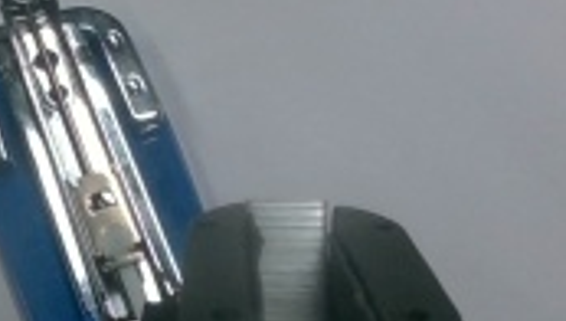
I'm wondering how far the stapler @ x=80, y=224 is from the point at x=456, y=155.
4.6 inches

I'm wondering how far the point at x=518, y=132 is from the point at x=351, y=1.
2.8 inches

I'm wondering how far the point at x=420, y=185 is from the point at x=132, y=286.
3.9 inches

